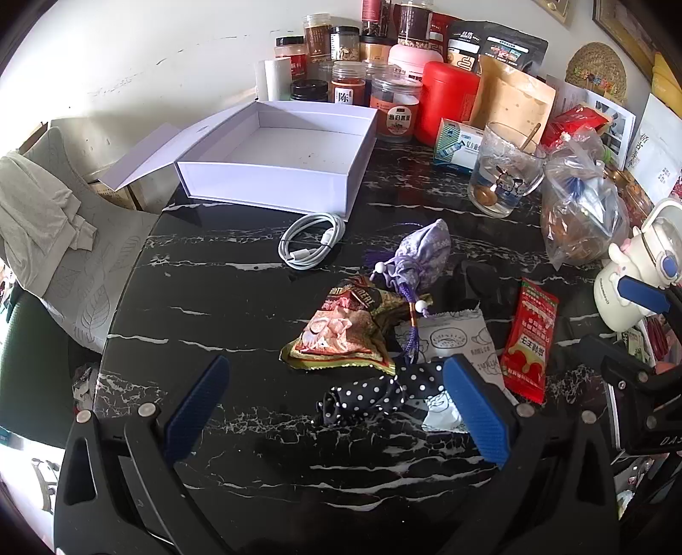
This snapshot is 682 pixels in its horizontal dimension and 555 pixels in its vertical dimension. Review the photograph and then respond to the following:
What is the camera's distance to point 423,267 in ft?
0.61

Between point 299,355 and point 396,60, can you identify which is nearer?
point 299,355

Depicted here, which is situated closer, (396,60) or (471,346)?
(471,346)

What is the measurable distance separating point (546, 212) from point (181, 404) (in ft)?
1.40

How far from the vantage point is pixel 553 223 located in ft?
0.82

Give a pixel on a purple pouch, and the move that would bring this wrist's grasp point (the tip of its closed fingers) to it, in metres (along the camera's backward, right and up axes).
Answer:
(420,256), offset (-0.056, 0.062, 0.048)

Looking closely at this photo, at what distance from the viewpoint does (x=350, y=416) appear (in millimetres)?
155

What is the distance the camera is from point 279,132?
417 millimetres

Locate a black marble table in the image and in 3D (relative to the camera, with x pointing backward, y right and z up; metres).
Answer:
(239, 290), at (-0.234, -0.092, -0.015)

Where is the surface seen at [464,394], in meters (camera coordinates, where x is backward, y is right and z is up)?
(-0.087, 0.050, -0.047)

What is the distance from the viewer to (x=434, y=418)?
0.491 feet

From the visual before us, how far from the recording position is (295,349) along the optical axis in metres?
0.19

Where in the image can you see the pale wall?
(149,56)

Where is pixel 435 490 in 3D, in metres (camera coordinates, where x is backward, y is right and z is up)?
(-0.137, 0.075, -0.162)

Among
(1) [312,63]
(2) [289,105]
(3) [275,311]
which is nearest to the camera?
(3) [275,311]

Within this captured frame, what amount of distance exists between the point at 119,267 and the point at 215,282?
625 millimetres

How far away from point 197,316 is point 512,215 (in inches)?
16.47

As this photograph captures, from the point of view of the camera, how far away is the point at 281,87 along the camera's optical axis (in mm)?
407

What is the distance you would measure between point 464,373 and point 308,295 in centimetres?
16.4

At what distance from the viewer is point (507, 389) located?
17.7cm

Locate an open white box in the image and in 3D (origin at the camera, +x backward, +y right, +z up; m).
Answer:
(277, 158), at (-0.360, -0.089, 0.175)
